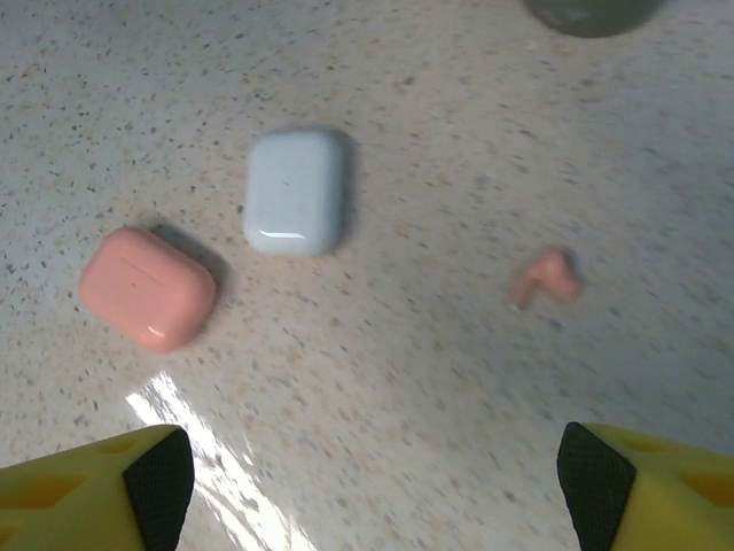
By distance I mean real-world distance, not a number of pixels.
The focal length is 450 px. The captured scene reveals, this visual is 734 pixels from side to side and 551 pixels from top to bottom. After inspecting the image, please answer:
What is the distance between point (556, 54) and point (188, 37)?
0.629 ft

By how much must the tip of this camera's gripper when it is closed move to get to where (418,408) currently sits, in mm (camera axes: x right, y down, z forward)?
(20, 21, 101)

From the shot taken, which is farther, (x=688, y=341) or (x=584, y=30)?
(x=584, y=30)

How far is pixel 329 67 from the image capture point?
0.749 feet

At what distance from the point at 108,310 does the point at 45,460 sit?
139 mm

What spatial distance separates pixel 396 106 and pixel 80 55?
0.584ft

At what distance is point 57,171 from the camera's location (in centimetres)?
23.3

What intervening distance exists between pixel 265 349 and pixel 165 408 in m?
0.053

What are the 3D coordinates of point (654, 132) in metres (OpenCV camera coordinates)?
(0.132, -0.068, 0.206)

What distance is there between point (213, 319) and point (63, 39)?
0.606 feet

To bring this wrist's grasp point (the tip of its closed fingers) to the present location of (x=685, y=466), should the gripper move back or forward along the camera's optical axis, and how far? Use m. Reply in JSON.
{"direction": "back", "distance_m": 0.024}

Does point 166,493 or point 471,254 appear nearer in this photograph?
point 166,493

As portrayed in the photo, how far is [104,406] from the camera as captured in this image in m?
0.208

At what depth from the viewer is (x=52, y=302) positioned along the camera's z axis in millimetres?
220

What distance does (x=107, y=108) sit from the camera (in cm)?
23.7

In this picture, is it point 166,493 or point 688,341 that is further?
point 688,341

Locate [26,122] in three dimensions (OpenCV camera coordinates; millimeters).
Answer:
(-185, -85, 240)

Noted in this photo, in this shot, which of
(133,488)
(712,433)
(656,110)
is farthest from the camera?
(656,110)

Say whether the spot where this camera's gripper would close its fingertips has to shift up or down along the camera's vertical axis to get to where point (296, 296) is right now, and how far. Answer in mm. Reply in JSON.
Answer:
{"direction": "up", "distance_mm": 27}

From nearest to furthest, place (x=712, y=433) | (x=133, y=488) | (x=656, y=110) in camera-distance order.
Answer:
(x=133, y=488) < (x=712, y=433) < (x=656, y=110)

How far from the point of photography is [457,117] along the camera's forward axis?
0.217m

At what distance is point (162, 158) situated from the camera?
22.8 centimetres

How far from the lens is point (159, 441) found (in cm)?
8.0

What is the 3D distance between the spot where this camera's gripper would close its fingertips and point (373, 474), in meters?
0.110

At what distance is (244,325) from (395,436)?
0.084 metres

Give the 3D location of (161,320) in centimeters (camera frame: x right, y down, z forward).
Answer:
(-8.9, 1.8, 19.2)

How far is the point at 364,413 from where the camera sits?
19.6cm
